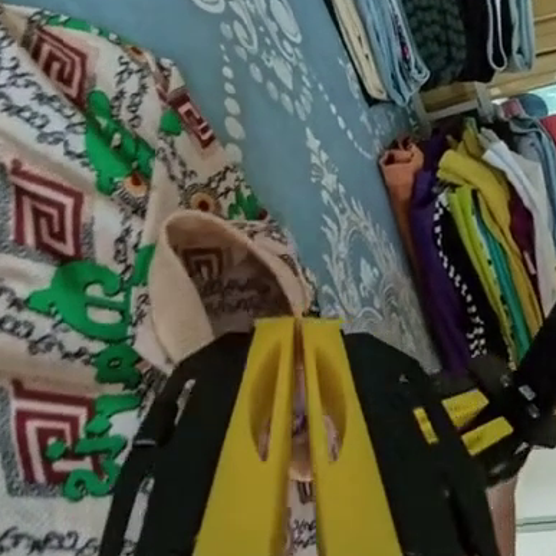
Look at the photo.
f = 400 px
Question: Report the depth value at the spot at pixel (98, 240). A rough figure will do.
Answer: 15cm

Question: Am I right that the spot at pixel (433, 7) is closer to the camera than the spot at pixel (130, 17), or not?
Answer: No

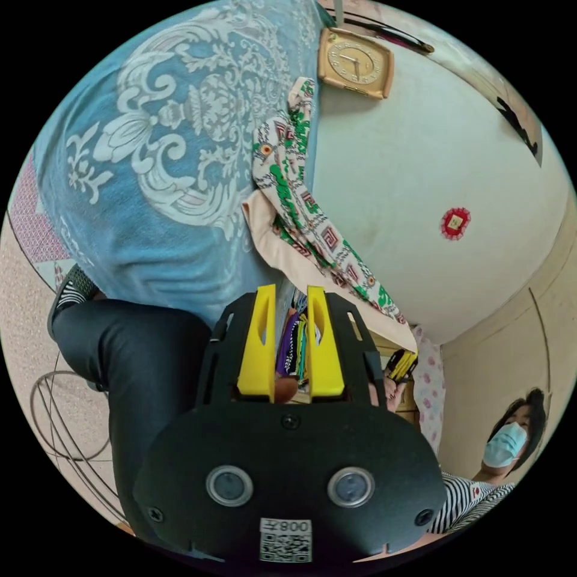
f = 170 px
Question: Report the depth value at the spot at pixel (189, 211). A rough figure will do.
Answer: 10cm

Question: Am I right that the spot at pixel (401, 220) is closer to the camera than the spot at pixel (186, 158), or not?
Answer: No

